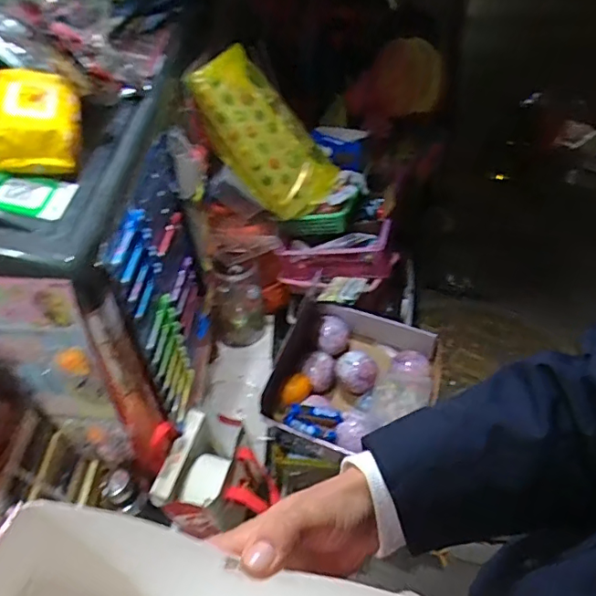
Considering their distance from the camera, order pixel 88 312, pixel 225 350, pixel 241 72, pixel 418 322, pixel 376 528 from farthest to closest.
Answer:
pixel 418 322 > pixel 225 350 > pixel 241 72 > pixel 88 312 > pixel 376 528

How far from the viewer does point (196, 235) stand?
44.33 inches

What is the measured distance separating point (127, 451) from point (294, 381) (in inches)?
14.49

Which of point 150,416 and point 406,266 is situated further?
point 406,266

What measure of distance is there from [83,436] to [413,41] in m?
1.207

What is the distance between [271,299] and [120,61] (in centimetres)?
75.9

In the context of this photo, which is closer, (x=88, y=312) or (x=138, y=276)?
(x=88, y=312)

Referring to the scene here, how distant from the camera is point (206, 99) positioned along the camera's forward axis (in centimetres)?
117.2

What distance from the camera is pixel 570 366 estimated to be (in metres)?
0.355

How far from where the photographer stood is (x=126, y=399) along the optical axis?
0.876 meters

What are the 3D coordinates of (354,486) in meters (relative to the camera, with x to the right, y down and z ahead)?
(0.035, 0.118, 0.325)

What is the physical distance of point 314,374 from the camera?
116.4 cm

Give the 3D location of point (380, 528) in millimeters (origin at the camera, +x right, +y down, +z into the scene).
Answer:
(53, 147, 332)

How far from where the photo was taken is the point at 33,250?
671 mm

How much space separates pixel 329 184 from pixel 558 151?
3.871 feet

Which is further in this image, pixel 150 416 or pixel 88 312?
pixel 150 416

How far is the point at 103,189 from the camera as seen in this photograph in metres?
0.752

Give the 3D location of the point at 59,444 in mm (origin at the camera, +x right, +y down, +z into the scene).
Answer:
(-431, 266, 935)

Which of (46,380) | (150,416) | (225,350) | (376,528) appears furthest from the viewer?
(225,350)

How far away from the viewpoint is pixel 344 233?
1283 millimetres

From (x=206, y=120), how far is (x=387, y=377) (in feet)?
2.339

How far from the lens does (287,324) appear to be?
59.02 inches

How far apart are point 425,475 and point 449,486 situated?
0.018m
